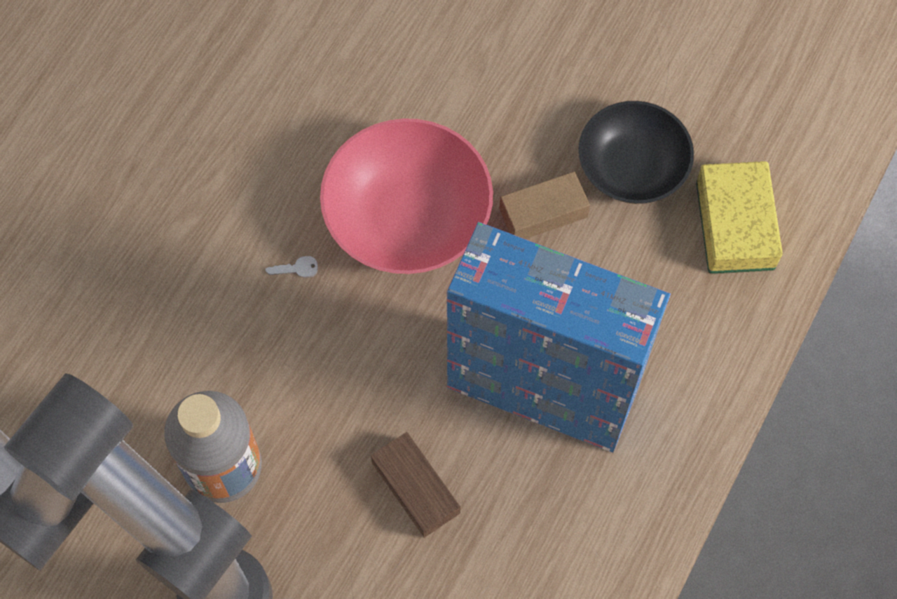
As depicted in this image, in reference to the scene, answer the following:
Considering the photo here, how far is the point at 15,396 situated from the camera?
130.2 cm

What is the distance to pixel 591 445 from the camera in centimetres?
128.6

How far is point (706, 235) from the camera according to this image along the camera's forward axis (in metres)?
1.344

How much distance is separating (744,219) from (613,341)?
0.289 metres

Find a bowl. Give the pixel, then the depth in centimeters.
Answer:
[406, 196], 136.9 centimeters

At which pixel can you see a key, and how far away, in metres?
(297,268), 1.343 metres

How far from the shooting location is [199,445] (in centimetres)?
116.7

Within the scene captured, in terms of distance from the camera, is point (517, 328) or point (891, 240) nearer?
point (517, 328)

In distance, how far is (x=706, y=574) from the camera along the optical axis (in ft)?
6.403

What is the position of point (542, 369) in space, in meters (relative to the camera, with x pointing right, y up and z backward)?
(0.071, -0.053, -1.174)

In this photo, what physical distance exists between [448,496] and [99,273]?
1.202 ft

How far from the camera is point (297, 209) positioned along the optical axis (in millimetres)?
1369

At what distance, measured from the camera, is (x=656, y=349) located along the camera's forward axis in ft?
4.324

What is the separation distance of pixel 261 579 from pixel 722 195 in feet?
1.664

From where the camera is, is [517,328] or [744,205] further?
[744,205]

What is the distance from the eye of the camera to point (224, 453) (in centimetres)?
117.7

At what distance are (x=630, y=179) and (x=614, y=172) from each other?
16 millimetres

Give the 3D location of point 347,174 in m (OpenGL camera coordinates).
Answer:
(-0.089, 0.109, -1.356)

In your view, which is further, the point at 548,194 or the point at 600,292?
the point at 548,194
